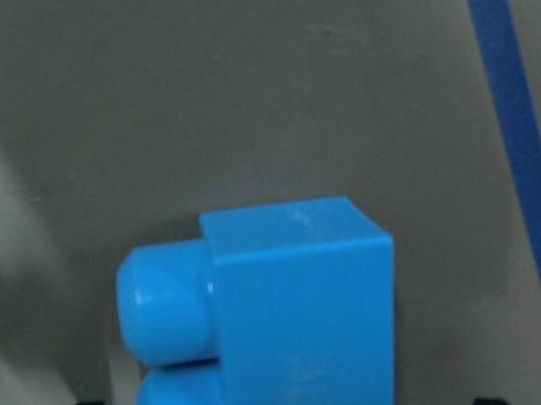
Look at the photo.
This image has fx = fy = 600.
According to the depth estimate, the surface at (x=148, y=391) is 14.1 cm from the camera.
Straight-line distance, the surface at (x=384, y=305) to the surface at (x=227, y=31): 7.2 cm.
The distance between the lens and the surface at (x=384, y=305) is 13.1 cm.
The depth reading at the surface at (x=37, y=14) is 13.1 cm.
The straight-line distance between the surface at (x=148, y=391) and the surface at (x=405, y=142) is 8.9 cm.
